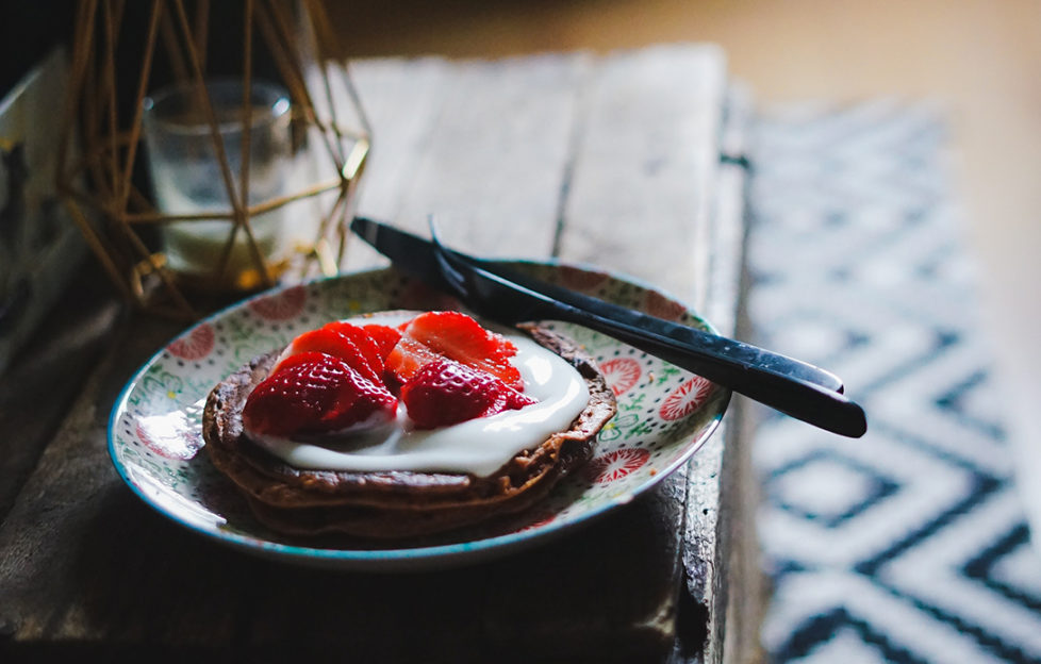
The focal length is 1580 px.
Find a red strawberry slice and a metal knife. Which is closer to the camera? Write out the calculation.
Red strawberry slice: pixel (316, 398), depth ≈ 49.5 cm
Metal knife: pixel (624, 324), depth ≈ 55.0 cm
Compare the depths: 49.5 < 55.0
Closer to the camera: red strawberry slice
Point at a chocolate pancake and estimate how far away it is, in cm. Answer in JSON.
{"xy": [394, 490], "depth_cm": 47.7}
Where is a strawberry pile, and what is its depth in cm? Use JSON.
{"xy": [387, 376], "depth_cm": 52.2}
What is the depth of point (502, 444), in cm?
48.8
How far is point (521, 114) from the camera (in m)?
0.889
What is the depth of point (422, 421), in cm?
49.7
